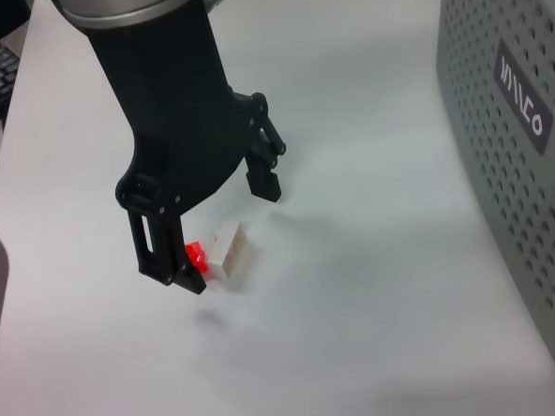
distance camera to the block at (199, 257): 328 millimeters
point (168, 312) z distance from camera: 318 millimeters
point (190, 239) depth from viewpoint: 347 millimeters
